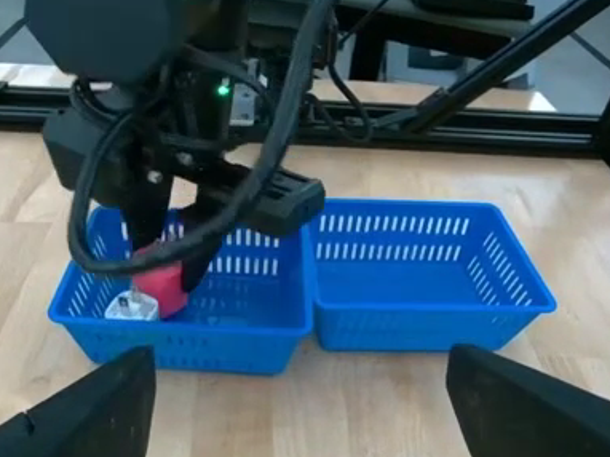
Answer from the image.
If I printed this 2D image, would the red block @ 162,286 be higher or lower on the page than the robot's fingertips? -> higher
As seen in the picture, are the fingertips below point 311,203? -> yes
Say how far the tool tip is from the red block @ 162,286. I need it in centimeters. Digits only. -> 23.5
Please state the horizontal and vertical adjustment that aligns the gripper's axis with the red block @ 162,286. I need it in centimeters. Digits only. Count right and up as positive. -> [-6.9, -6.8]
